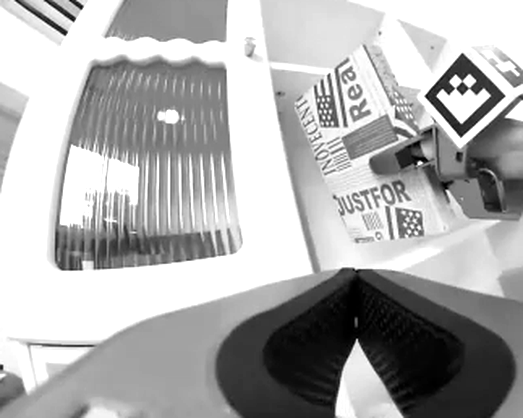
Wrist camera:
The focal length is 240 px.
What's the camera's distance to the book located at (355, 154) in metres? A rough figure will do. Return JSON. {"estimate_m": 0.32}
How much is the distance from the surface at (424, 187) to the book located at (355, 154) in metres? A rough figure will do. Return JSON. {"estimate_m": 0.11}
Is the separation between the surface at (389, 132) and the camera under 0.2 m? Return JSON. {"estimate": false}
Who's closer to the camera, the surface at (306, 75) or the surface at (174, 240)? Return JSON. {"estimate": "surface at (174, 240)"}
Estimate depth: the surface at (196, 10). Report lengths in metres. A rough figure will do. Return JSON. {"estimate_m": 0.34}
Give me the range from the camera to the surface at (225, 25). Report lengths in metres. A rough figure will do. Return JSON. {"estimate_m": 0.33}
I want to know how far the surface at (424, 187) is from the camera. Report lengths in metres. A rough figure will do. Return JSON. {"estimate_m": 0.24}
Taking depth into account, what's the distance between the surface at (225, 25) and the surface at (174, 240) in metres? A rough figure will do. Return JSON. {"estimate_m": 0.32}
